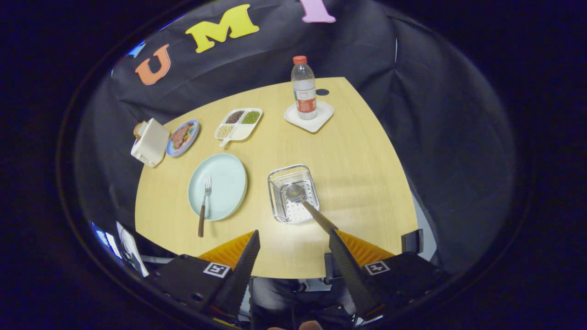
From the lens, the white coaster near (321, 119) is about 425 mm away.
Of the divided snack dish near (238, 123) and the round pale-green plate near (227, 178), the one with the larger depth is the divided snack dish.
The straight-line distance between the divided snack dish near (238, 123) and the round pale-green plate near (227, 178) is 233 mm.
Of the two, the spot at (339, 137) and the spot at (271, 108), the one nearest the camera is the spot at (339, 137).
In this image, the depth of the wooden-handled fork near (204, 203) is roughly 327 mm.
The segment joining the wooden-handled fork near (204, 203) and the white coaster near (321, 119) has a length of 435 mm.
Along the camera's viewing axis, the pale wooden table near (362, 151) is 361 mm out.
